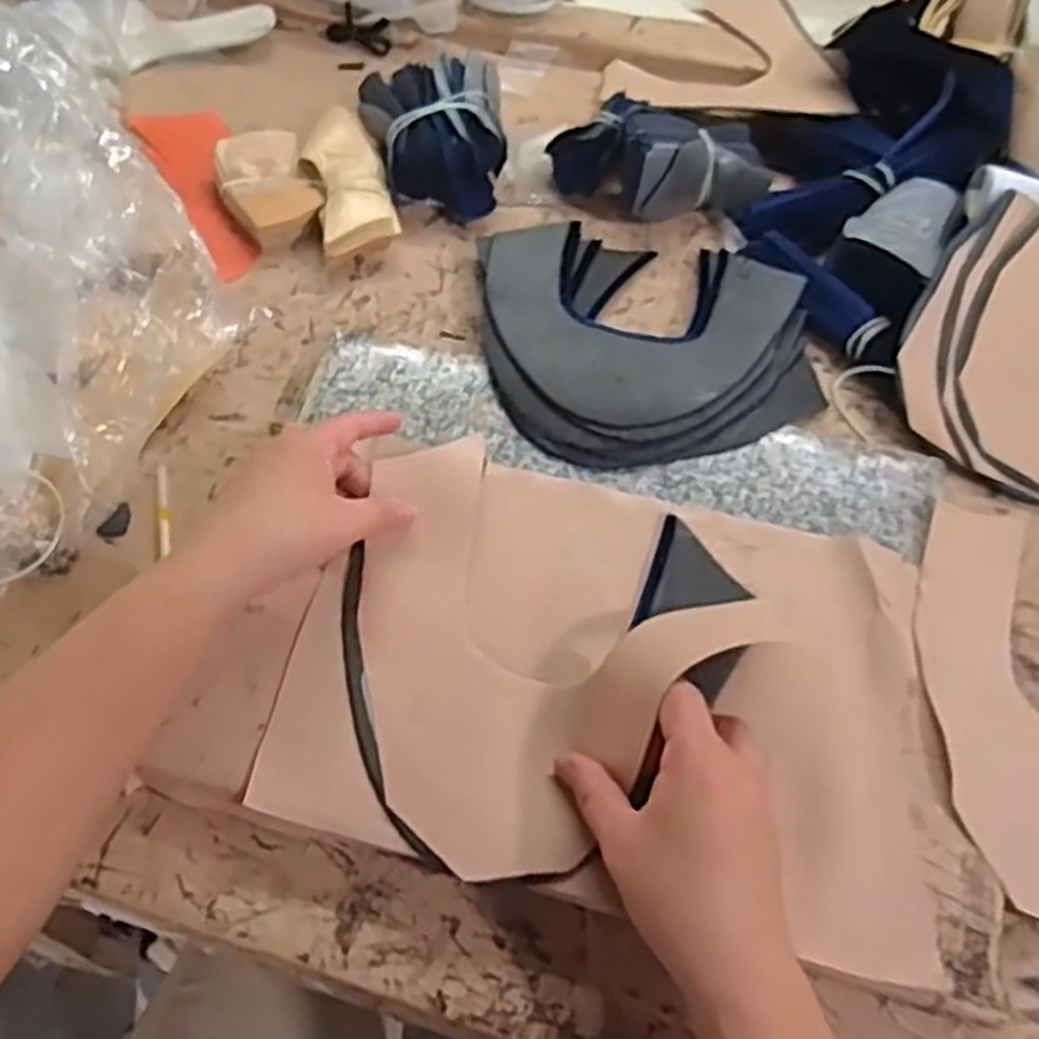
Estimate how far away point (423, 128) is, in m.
0.666
